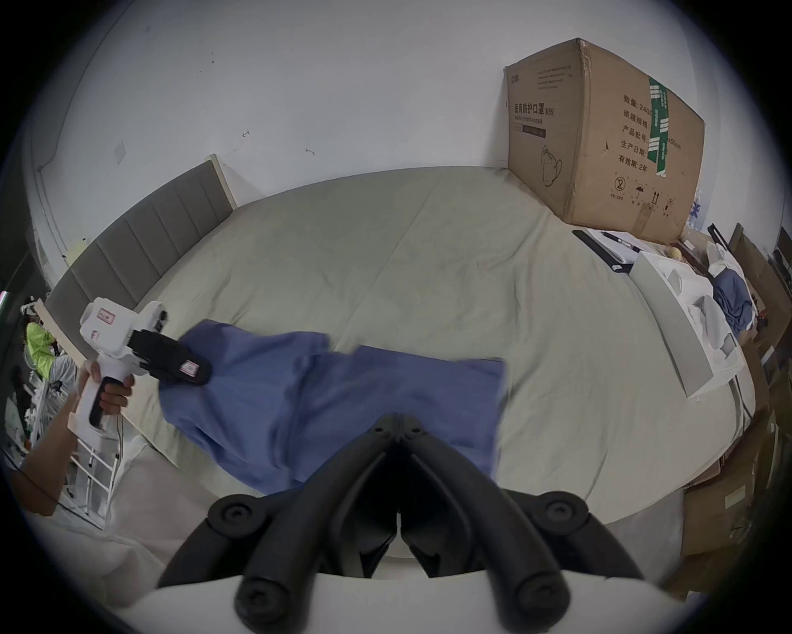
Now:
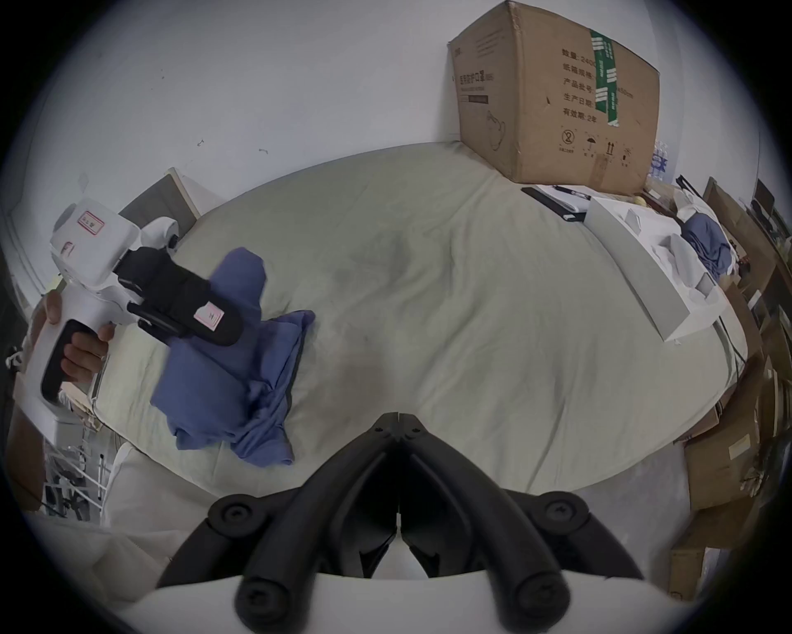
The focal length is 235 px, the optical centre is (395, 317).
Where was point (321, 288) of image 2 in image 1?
[383, 313]
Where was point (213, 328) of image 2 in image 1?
moved
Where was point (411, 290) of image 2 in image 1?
[479, 330]
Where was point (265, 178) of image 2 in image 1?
[308, 180]
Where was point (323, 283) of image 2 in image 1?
[385, 307]
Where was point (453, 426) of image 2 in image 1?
[516, 469]
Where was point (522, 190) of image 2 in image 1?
[574, 232]
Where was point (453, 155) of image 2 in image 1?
[503, 184]
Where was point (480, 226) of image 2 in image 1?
[540, 269]
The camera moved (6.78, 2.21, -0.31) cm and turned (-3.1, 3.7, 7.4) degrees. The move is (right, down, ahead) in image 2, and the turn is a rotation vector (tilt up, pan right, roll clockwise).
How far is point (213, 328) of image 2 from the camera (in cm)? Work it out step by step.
Match in image 1: it moved, so can't triangulate
Depth by eye ≈ 15.0 cm
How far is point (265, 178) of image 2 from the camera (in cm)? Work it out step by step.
Match in image 1: (308, 180)
Lens distortion: too large to triangulate
Depth by eye ≈ 95.0 cm
